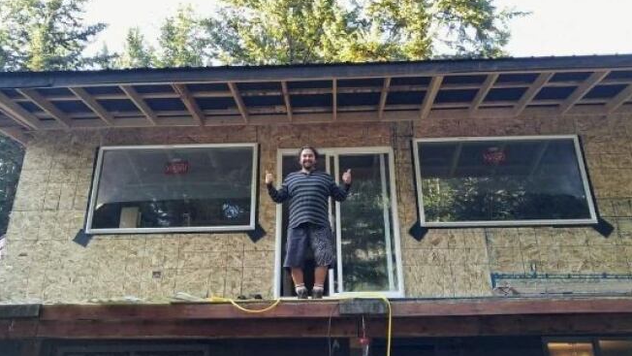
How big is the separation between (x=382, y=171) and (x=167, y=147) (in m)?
2.61

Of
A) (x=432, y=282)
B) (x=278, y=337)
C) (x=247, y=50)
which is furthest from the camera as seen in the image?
(x=247, y=50)

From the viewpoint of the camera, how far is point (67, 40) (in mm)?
20963

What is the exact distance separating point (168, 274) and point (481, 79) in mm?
3978

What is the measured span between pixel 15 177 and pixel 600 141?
19735mm

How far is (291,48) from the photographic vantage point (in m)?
16.7

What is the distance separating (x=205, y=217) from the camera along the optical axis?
5695 mm

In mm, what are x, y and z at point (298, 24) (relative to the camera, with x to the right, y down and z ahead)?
(-591, -5039, 16457)

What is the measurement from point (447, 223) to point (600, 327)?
1.92 meters

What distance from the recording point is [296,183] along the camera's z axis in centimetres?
450

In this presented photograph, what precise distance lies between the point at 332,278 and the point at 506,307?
86.1 inches

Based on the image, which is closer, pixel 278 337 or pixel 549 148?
pixel 278 337

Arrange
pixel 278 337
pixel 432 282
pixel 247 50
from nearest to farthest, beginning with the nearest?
pixel 278 337 < pixel 432 282 < pixel 247 50

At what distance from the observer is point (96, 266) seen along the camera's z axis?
18.0 feet

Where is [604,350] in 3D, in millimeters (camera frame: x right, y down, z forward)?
(2844, 1702, 4952)

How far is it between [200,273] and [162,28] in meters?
18.6

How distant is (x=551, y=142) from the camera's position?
5.90 metres

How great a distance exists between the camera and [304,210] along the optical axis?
14.2 feet

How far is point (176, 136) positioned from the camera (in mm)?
6106

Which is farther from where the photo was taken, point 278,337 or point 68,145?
point 68,145

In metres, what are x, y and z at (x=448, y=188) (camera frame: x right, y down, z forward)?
(1.51, 0.12, 5.72)

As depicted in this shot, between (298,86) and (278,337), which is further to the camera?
(298,86)

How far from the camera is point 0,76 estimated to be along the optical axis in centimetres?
509
